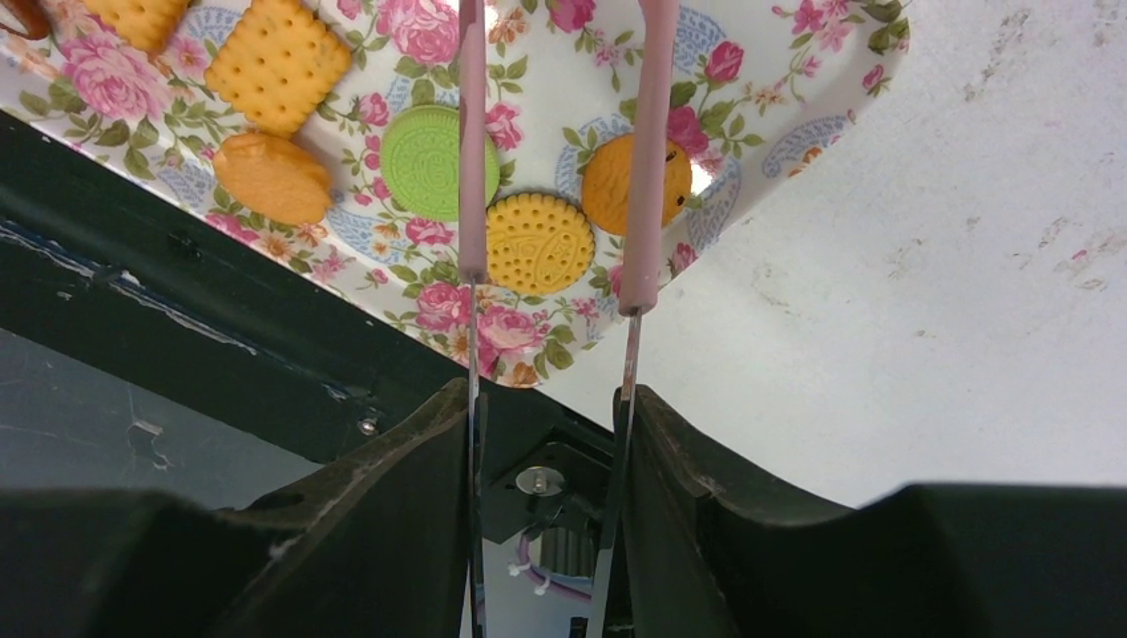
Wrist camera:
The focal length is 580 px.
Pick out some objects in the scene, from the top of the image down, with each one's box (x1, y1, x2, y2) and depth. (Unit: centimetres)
floral tray: [0, 0, 909, 387], 19.9 cm
square cracker: [205, 0, 351, 137], 19.0 cm
green round cookie: [380, 105, 500, 222], 20.9 cm
orange round cookie: [213, 133, 331, 225], 20.7 cm
orange round cookie: [582, 134, 691, 235], 21.4 cm
orange round cookie: [486, 193, 594, 295], 23.5 cm

